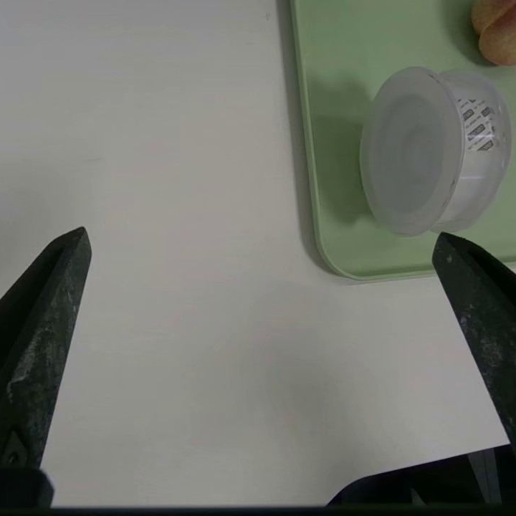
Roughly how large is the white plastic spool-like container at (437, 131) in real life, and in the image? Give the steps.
Real size: about 8.8 cm
Opposite edges: (430, 229), (440, 75)
Size in the image = sqrt((440 - 430)^2 + (229 - 75)^2) = 154 px
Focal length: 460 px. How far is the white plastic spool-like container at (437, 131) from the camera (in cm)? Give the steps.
Depth = focal length * real size / size in the image = 460 * 8.8 / 154 = 26.3 cm
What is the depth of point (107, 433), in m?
0.287
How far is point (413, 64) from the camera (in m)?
0.369
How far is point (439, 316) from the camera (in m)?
0.357
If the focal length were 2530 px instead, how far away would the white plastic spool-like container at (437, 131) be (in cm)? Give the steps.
Depth = focal length * real size / size in the image = 2530 * 8.8 / 154 = 144.6 cm
